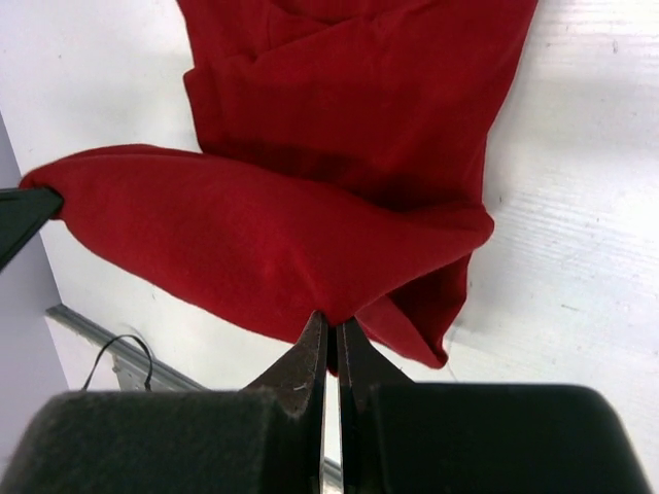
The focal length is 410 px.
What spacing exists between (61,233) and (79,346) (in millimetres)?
219

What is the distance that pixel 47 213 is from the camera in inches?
9.15

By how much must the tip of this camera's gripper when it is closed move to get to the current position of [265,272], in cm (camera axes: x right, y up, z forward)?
(-2.6, 1.4, 2.5)

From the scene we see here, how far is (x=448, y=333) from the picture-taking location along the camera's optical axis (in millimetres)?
308

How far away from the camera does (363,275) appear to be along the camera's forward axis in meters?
0.155

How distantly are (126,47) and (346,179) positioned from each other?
0.247 meters

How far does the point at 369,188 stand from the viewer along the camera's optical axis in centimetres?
27.4

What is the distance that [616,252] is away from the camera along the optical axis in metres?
0.231

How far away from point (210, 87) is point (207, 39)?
3.4 cm

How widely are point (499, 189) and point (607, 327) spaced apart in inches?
4.26

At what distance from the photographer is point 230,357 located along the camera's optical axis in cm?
47.6

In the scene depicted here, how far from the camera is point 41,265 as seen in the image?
26.62 inches

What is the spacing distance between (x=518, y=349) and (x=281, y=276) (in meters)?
0.200

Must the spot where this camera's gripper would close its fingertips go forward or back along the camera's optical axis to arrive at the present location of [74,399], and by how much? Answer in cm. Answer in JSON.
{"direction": "back", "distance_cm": 11.4}

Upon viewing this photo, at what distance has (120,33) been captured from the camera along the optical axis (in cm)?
35.7

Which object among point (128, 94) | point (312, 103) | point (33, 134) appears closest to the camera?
point (312, 103)

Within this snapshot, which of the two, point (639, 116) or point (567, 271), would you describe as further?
point (567, 271)

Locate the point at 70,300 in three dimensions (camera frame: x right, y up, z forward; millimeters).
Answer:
(-412, -78, 644)

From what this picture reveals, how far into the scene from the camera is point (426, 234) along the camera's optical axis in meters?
0.204

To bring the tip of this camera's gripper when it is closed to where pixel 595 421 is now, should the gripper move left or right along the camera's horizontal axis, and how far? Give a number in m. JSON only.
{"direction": "right", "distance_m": 0.024}

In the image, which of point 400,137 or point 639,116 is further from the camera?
point 400,137

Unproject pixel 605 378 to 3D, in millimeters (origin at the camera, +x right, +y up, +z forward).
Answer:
(179, -82, 260)

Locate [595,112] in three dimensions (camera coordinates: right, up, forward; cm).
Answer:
(14.0, 7.3, 21.1)

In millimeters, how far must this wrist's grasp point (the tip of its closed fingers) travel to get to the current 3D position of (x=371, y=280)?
22

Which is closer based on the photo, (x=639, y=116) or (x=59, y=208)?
(x=639, y=116)

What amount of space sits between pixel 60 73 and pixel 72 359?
0.520 meters

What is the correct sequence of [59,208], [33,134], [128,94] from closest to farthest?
[59,208] → [128,94] → [33,134]
